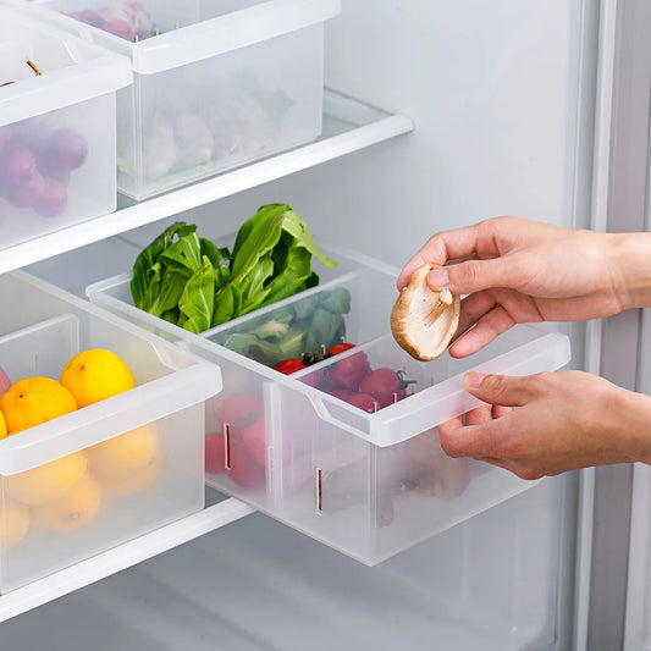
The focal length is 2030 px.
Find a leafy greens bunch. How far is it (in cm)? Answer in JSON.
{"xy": [224, 272], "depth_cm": 175.6}
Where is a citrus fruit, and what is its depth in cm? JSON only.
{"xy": [47, 480], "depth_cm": 151.2}
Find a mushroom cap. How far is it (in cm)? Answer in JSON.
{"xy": [424, 316], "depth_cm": 161.2}
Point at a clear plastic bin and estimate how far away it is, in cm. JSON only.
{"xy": [332, 434], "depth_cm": 159.3}
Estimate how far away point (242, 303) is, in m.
1.748
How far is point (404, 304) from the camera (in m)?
1.588
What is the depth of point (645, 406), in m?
1.570
